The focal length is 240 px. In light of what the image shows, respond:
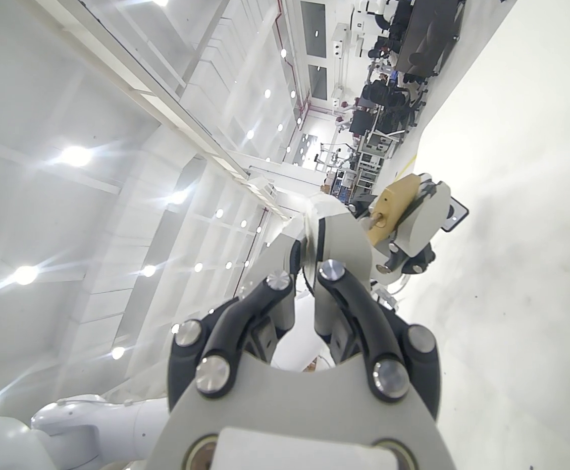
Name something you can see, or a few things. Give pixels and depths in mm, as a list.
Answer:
- key (307, 249): 113 mm

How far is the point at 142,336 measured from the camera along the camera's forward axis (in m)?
4.447

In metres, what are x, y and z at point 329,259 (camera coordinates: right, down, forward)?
(0.019, 0.009, 0.097)

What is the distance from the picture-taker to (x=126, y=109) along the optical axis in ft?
9.554

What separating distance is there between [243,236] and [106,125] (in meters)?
4.225

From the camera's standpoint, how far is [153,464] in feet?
0.192

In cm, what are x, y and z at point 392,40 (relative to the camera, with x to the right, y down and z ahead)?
(146.8, -262.5, 289.8)

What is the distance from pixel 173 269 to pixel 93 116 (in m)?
2.841

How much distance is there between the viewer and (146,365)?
187.33 inches

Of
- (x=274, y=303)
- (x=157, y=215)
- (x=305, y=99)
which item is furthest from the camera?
(x=305, y=99)

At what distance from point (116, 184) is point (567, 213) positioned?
397.2 cm

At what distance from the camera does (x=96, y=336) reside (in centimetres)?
356.5

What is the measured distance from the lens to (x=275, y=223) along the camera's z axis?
22.086 feet

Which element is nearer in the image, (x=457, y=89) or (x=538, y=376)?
(x=538, y=376)

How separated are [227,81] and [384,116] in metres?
2.817

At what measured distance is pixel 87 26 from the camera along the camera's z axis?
1.887 m

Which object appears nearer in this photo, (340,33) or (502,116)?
(502,116)

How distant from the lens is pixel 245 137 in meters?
5.110
